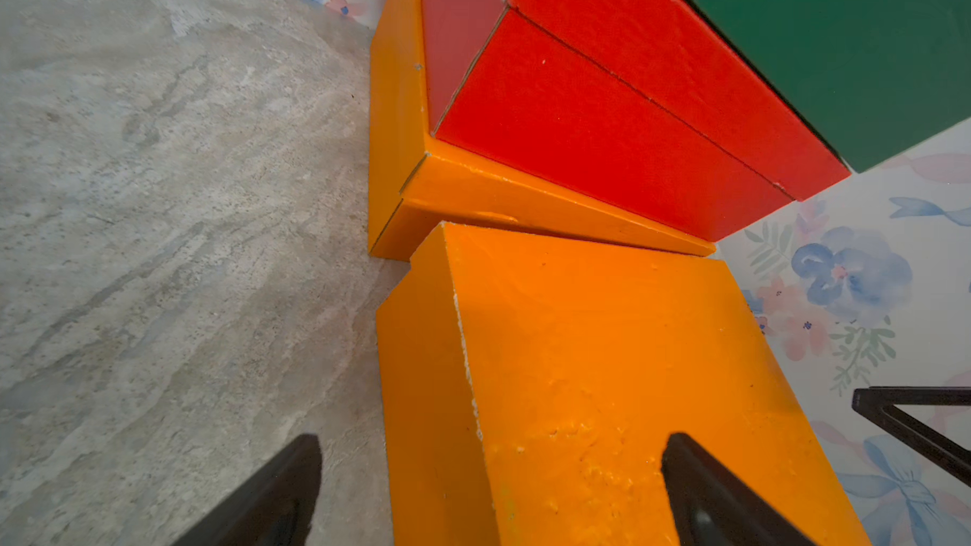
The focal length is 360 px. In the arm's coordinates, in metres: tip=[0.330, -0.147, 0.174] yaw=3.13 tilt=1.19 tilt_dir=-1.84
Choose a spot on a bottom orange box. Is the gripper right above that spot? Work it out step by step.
Bottom orange box: at (557, 350)
Spot straight below the gripper: (342, 493)
Error right in the picture ≈ 0.066 m
Error up in the picture ≈ 0.054 m
Picture right, in the arm's axes = (cos(yaw), sin(yaw)) = (cos(3.13), sin(3.13)) = (-1.000, 0.012)
Picture up, in the arm's axes = (-sin(yaw), cos(yaw)) = (-0.012, -1.000)
Move = error right × picture right + error up × picture up = 0.066 × (-1.000, 0.012) + 0.054 × (-0.012, -1.000) = (-0.067, -0.053) m
Target = tip + move = (0.330, -0.147) + (-0.067, -0.053) = (0.263, -0.200) m
Distance to move = √((-0.067)² + (-0.053)²) = 0.085 m
Lined up (within 0.02 m)? 0.085 ≥ 0.02, so no
